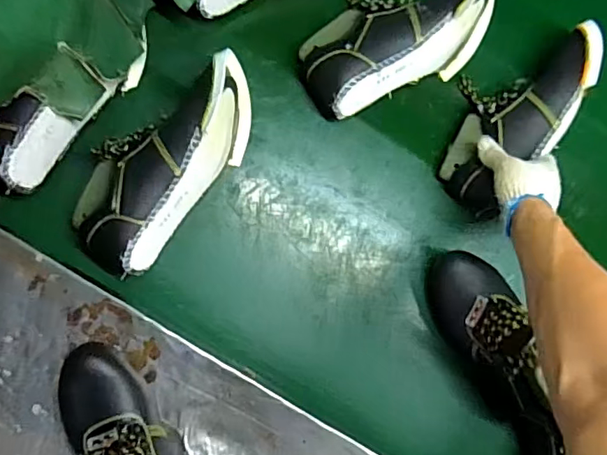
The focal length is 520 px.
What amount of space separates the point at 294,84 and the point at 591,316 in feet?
1.569

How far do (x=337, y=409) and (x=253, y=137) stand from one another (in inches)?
15.02

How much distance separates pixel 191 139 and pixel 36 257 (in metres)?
0.227

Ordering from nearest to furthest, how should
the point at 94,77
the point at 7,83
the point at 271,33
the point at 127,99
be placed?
the point at 7,83 < the point at 94,77 < the point at 127,99 < the point at 271,33

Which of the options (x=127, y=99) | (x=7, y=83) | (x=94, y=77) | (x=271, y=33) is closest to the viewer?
(x=7, y=83)

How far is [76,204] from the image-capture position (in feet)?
2.130

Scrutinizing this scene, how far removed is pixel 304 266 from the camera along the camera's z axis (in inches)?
27.94

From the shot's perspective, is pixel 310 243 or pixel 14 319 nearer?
pixel 14 319

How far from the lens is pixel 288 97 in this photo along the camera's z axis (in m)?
0.723

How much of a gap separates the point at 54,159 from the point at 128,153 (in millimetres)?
97

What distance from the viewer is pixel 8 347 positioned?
607 mm

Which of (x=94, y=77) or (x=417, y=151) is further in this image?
(x=417, y=151)

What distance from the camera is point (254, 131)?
0.712 metres

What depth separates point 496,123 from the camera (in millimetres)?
702

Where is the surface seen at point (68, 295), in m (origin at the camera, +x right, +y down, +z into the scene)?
(-0.275, 0.080, 0.616)

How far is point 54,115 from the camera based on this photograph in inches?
24.40

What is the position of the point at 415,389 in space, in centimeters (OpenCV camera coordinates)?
(15.3, 22.2, 70.8)

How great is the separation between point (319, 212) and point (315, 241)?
0.134ft

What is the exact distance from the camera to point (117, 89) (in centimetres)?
68.1

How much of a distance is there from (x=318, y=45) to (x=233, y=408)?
477 mm

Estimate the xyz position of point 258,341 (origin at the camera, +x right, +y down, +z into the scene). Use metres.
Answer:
(-0.060, 0.151, 0.689)

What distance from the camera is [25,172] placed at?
62.1cm

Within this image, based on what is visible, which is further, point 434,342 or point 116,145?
point 434,342
